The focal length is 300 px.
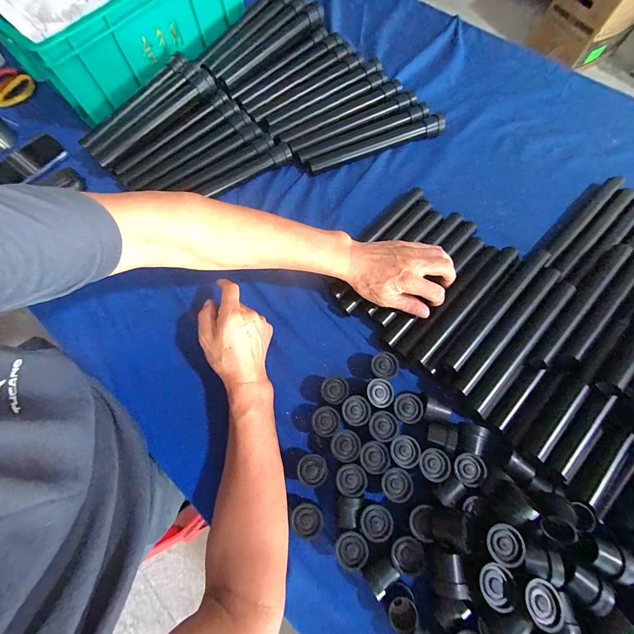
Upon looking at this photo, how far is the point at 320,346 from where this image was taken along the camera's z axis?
431 millimetres

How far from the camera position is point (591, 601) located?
27.6 centimetres

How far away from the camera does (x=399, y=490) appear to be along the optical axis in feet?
1.124

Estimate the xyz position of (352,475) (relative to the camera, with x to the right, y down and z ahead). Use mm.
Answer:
(41, 185, 348)

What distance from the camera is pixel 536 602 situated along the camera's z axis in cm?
27.0

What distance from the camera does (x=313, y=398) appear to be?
40.8cm

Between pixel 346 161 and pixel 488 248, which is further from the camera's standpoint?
pixel 346 161

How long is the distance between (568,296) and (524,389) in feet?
0.457

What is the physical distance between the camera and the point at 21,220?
0.203 m

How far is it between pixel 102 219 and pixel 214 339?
0.551ft

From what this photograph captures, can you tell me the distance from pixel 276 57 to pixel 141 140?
0.310 meters

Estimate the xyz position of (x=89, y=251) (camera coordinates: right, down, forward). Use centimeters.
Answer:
(-18.5, -5.3, 24.3)

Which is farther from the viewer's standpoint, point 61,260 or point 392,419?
point 392,419

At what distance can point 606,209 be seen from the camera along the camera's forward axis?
1.518 feet

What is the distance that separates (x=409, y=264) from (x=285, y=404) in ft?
0.809

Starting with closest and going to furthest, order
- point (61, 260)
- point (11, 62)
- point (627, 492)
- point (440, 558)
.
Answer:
point (61, 260) → point (440, 558) → point (627, 492) → point (11, 62)

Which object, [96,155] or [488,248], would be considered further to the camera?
[96,155]

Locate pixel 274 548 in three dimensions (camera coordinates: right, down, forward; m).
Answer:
(-0.043, 0.233, 0.301)

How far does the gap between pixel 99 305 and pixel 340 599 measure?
1.658 feet

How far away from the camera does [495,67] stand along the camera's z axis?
590mm

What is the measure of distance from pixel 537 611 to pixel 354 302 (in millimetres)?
357

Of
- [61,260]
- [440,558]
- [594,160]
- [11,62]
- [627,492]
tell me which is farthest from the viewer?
[11,62]

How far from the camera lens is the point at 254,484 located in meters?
0.321
